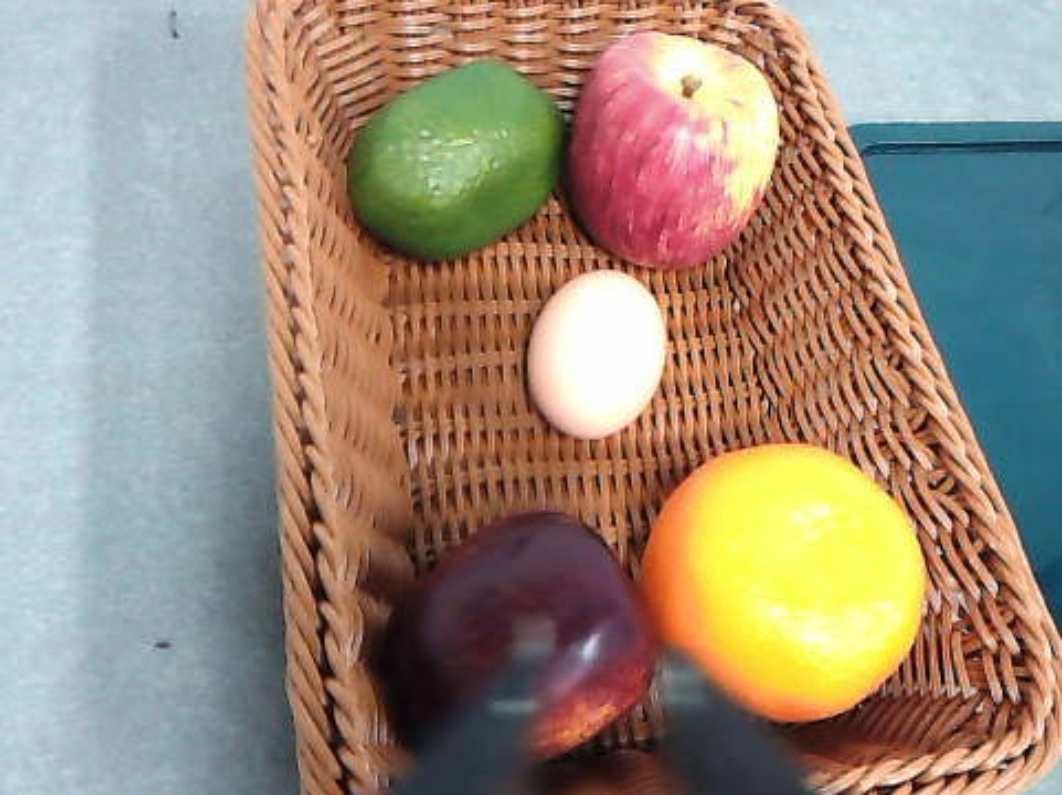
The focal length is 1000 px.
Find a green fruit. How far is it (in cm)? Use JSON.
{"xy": [453, 164], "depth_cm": 31.4}
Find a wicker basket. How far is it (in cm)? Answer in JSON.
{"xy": [413, 440], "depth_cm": 32.0}
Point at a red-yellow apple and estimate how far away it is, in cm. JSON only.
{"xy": [674, 146], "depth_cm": 31.6}
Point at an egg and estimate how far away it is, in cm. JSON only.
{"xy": [599, 330], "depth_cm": 30.9}
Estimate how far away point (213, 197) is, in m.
0.36
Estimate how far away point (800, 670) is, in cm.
25.4
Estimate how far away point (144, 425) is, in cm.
31.8
